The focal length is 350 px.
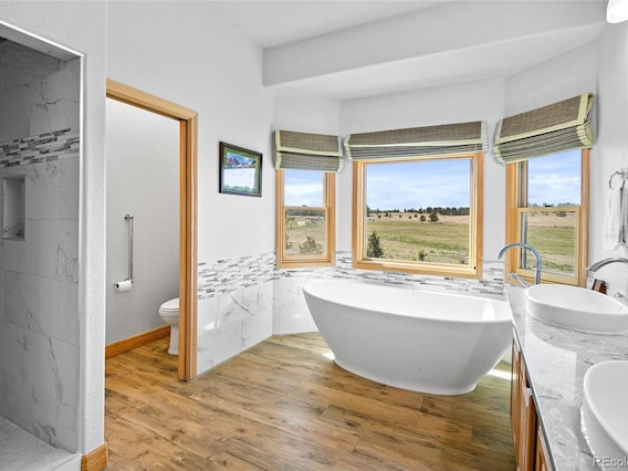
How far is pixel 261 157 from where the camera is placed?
11.6 feet

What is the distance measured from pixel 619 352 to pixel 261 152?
3.09 meters

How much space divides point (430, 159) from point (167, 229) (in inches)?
116

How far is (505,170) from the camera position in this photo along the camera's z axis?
3.31m

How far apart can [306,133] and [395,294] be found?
196 cm

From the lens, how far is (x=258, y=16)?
118 inches

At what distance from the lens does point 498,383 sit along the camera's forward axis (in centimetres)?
280

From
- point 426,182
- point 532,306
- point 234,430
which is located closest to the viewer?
point 532,306

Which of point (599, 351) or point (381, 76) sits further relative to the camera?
point (381, 76)

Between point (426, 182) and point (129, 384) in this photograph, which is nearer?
point (129, 384)

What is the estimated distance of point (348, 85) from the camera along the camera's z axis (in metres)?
3.51

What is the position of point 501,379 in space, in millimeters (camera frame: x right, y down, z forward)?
(1517, 1169, 2865)

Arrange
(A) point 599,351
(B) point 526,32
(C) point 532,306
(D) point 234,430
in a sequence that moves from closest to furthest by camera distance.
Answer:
(A) point 599,351 < (C) point 532,306 < (D) point 234,430 < (B) point 526,32

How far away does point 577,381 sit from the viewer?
1069 mm

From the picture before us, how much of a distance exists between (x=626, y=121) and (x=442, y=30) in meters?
1.44

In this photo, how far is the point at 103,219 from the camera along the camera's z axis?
71.7 inches

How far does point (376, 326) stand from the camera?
2.67 m

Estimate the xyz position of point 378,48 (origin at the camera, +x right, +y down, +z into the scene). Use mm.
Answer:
(555, -1613, 3031)

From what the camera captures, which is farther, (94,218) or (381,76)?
(381,76)

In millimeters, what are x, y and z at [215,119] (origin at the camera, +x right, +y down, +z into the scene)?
(-836, -975, 2956)

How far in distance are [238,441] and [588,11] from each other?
11.8 ft

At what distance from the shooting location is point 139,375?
2.88m

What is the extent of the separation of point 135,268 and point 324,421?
2.42 meters
